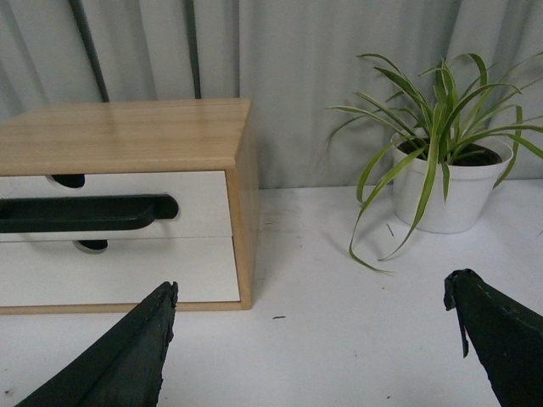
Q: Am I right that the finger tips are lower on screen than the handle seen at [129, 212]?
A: Yes.
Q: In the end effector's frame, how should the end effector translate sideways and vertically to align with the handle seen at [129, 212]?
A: 14.6cm to the left, then 9.7cm down.
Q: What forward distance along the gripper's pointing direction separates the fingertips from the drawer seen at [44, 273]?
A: 22.5cm.
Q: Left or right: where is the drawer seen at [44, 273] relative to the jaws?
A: Left.
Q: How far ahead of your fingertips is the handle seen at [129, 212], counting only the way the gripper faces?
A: 20.2cm.
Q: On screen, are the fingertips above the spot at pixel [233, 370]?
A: Yes.
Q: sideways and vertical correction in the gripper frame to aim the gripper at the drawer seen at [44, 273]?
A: 27.6cm to the left, then 19.5cm down.
